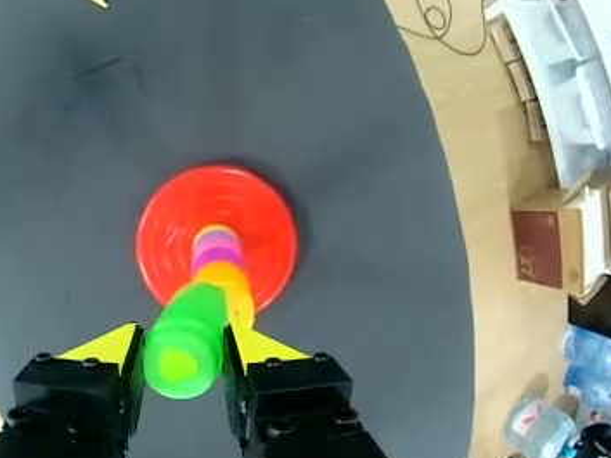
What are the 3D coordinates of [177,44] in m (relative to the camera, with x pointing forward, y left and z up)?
(0.364, 0.138, 0.215)

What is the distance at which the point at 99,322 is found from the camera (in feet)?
1.201

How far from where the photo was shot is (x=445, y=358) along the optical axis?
0.480 m

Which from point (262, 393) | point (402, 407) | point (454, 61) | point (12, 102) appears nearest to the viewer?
point (262, 393)

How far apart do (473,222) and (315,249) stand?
113.0cm

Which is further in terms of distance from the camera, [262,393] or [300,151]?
[300,151]

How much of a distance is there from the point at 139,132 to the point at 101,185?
75mm

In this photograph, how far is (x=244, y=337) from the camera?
107mm

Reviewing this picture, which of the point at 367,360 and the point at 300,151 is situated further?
the point at 367,360

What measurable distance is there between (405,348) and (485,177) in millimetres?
1118

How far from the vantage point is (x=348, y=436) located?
2.93 inches

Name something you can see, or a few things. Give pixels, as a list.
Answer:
- green cylinder [182,349]

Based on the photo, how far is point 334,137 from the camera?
0.416 m

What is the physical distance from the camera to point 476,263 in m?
1.358

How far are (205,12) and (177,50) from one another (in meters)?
0.061

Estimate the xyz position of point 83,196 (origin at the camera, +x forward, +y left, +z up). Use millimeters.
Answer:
(352, 243, 34)

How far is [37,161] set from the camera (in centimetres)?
33.3

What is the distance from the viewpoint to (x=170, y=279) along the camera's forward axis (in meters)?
0.358
